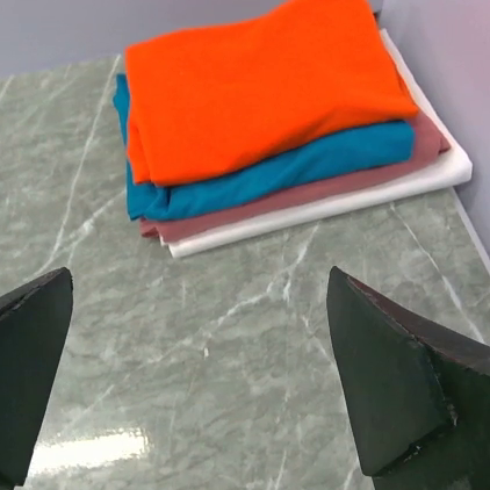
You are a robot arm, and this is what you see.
The object referred to as the cloth at (236, 94) is roughly 25.9 cm long.
From the viewpoint of this photo, the cloth at (236, 94) is 43.2 cm away.
